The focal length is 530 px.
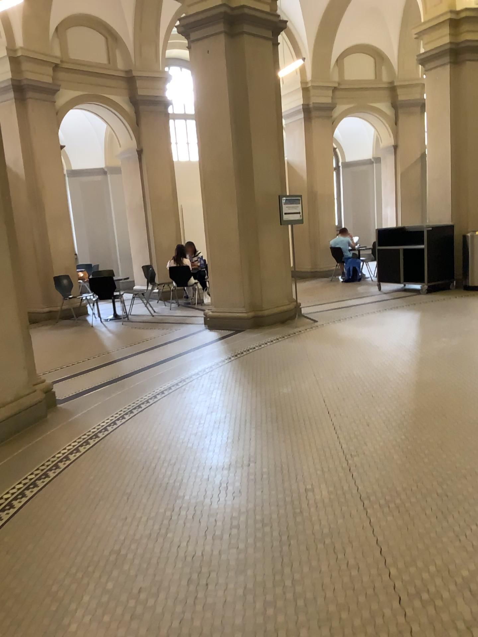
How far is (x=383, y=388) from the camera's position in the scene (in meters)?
4.49

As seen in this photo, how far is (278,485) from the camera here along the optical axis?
2.98 meters

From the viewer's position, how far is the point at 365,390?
4461 mm

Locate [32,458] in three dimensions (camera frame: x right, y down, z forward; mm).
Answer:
(-1410, 960, 3617)

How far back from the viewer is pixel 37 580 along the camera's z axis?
2311 mm

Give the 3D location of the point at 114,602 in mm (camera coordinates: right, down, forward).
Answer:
(-503, 1145, 2135)

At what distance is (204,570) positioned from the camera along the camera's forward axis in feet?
7.55

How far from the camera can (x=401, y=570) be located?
2.19 metres

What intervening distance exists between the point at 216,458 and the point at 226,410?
0.87 m

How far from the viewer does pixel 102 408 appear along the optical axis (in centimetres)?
451

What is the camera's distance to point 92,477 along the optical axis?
3.24 meters

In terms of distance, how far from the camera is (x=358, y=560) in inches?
89.7

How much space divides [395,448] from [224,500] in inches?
46.1

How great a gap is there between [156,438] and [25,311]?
171 cm

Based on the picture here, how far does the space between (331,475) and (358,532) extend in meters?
0.58

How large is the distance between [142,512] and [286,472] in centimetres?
86

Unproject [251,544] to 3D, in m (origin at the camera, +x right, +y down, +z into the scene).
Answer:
(0.05, 1.05, 2.45)
